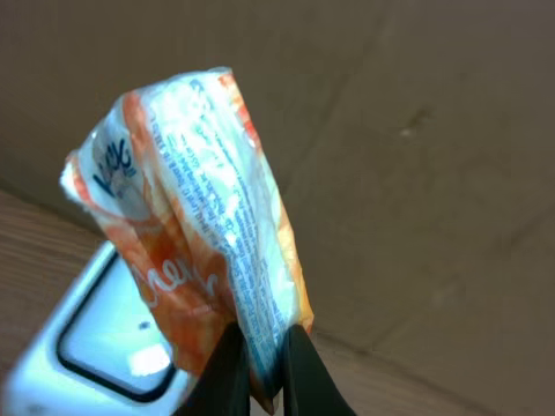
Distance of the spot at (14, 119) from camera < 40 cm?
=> yes
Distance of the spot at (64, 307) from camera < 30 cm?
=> yes
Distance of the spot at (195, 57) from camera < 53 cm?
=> yes
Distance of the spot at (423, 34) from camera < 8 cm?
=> no
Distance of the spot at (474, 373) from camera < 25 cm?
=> no
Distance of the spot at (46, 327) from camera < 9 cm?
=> no
